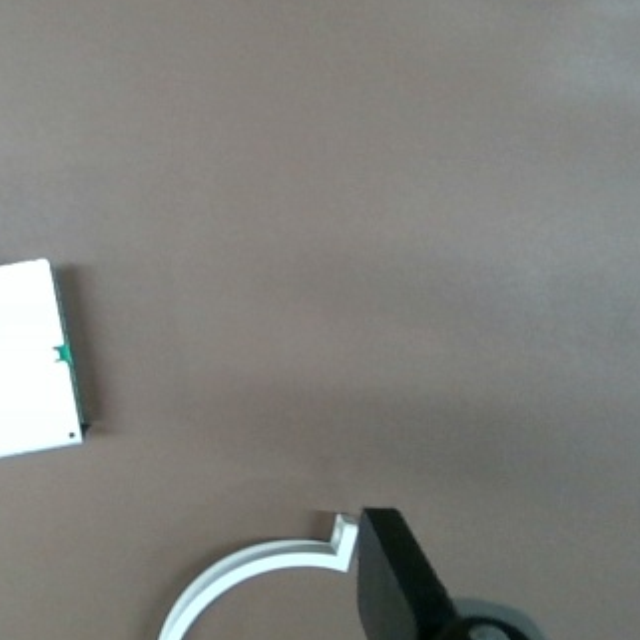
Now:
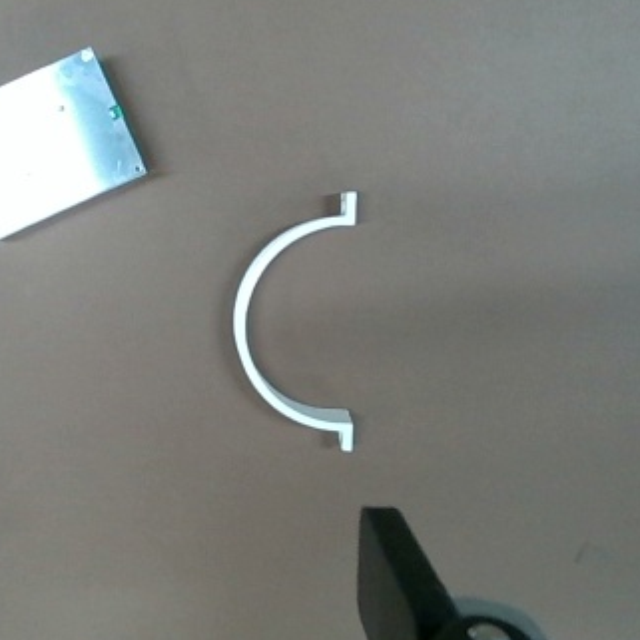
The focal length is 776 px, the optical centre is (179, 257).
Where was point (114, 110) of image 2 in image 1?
[60, 349]
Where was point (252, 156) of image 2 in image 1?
[233, 436]
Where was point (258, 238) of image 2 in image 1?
[216, 545]
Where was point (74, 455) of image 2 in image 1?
out of view
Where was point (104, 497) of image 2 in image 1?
out of view
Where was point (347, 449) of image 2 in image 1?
out of view
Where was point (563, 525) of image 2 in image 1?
out of view
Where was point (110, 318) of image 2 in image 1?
out of view
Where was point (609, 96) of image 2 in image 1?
out of view
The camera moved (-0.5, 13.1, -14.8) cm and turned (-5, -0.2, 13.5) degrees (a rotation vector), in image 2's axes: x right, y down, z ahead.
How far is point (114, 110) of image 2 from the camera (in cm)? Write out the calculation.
Match in image 1: (60, 349)
Lens distortion: small
With the camera's turn undone = (60, 349) rotated by (5, 0.2, -13.5) degrees = (80, 306)
Shift in y = 306 - 110 = 196 px
Pixels from centre = 306 - 257 = 49 px
Depth = (focal length · move down - pixels from centre · move ahead) / shift = (776 · 13.1 - 49 · (-14.8)) / 196 = (10165.6 - (-725.2)) / 196 = 10890.8 / 196 = 55.6 cm
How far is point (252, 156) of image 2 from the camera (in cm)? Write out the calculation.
Match in image 1: (233, 436)
Lens distortion: small
With the camera's turn undone = (233, 436) rotated by (5, 0.2, -13.5) degrees = (267, 349)
Shift in y = 349 - 156 = 193 px
Pixels from centre = 349 - 257 = 92 px
Depth = (focal length · move down - pixels from centre · move ahead) / shift = (776 · 13.1 - 92 · (-14.8)) / 193 = (10165.6 - (-1361.6)) / 193 = 11527.2 / 193 = 59.7 cm
